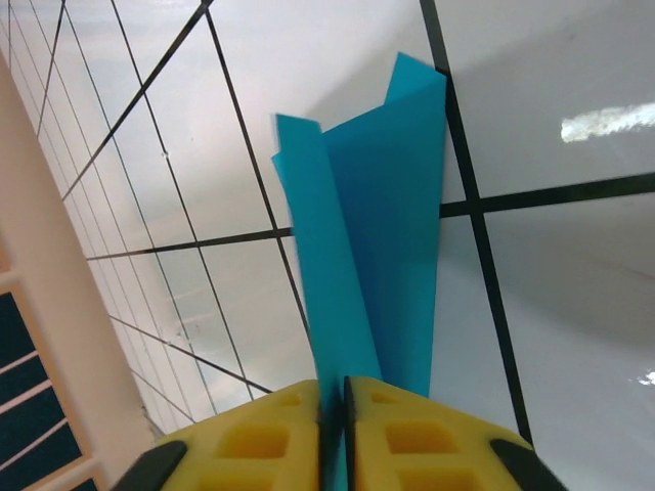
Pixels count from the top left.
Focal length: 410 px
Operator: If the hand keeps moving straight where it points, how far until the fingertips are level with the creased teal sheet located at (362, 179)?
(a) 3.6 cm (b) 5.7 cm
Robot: (b)
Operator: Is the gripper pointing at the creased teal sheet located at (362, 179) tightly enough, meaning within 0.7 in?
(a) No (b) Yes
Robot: (a)
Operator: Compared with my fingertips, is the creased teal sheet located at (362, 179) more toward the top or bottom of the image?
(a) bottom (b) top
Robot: (b)
